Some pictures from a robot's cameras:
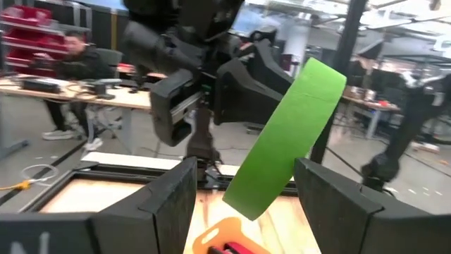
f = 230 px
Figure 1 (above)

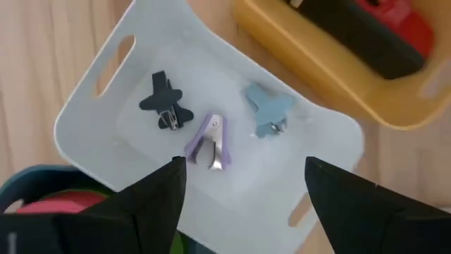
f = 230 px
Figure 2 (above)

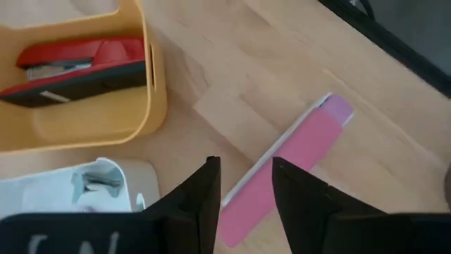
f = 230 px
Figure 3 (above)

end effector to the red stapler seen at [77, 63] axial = 16.8 centimetres.
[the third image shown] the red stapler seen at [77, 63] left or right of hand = Left.
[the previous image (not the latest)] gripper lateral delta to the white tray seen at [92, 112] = 11.8 centimetres to the left.
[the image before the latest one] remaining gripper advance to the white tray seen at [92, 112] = 7.8 centimetres.
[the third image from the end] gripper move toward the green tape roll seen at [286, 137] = 1.9 centimetres to the right; 1.3 centimetres up; 0.8 centimetres forward.
